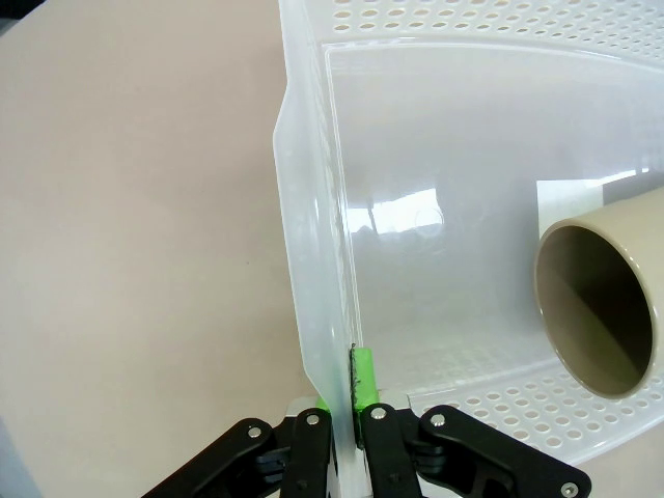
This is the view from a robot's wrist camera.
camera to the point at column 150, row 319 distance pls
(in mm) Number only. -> 241
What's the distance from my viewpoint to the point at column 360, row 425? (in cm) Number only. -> 10
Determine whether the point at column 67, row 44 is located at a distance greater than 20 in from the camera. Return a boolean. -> false
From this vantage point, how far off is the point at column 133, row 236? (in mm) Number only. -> 232
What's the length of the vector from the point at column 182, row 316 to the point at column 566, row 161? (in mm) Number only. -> 261
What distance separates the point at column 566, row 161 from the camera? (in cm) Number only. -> 18
